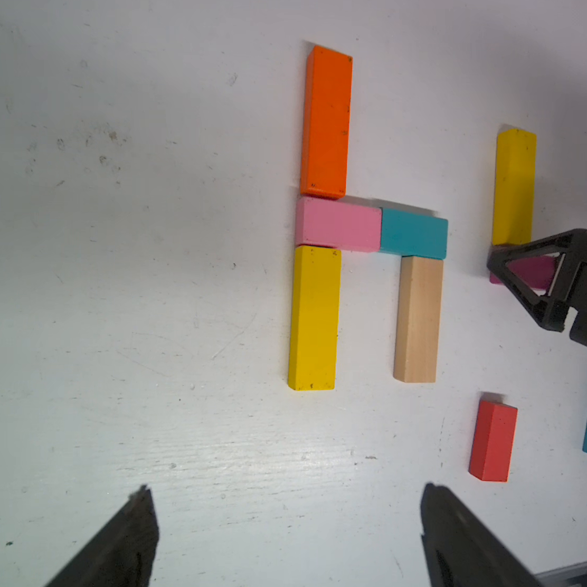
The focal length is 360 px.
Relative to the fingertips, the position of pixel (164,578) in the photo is lower.
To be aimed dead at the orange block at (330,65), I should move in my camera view up.
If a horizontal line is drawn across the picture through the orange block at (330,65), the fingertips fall below it.
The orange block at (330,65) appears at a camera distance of 23 centimeters.
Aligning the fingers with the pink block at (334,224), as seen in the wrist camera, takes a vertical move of 3 centimeters up.
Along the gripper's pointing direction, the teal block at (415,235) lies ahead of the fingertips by 19 centimeters.
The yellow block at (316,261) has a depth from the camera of 23 centimeters.
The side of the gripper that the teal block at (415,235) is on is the right.
